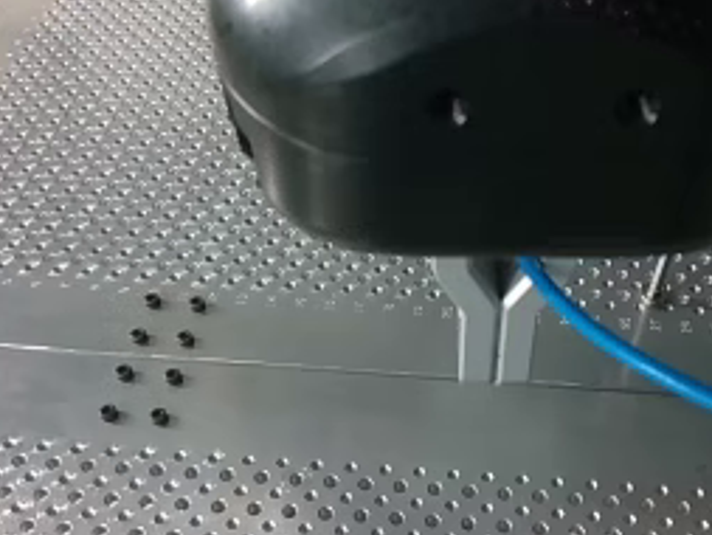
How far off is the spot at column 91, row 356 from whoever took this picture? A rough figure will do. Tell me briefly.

It's 22 in away.

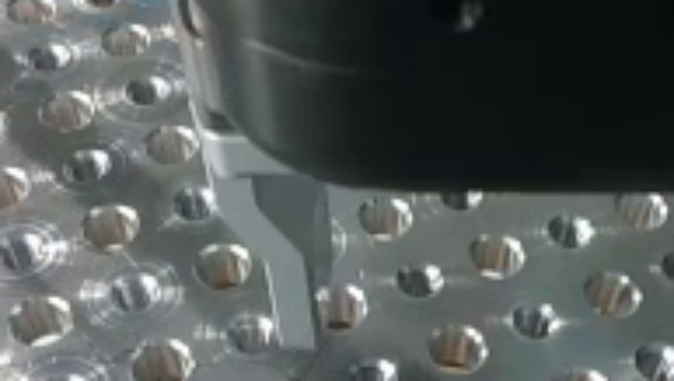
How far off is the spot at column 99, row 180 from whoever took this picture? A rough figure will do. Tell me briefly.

It's 7 in away.

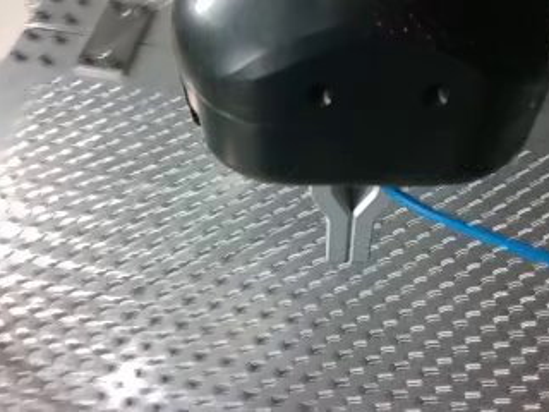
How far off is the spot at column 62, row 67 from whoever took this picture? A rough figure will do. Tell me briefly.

It's 21 in away.

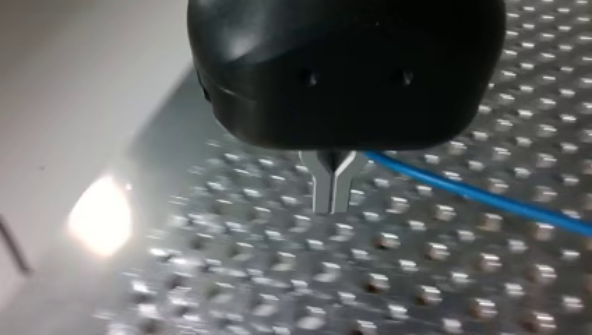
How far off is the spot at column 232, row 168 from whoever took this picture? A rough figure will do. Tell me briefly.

It's 9 in away.

